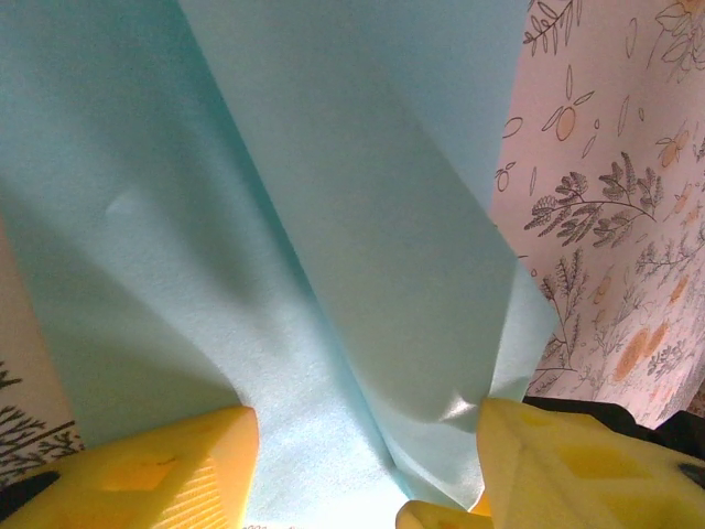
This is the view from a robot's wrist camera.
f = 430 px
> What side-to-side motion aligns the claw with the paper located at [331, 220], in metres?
Left by 0.006 m.
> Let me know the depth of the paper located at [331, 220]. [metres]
0.078 m.
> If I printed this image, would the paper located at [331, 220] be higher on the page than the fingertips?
Yes.
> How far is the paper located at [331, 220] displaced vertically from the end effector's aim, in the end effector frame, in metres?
Up by 0.045 m.
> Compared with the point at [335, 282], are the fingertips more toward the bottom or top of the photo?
Bottom.
